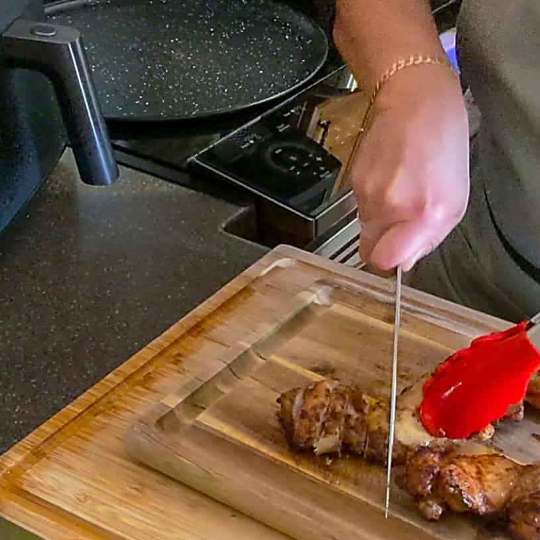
(1) How long is it, the gold chain bracelet at column 374, row 95 (inches)? Roughly is fine.
Solution: 3
(2) distance from camera to the gold chain bracelet at column 374, row 95 (inches)? Roughly is fine.
Solution: 36
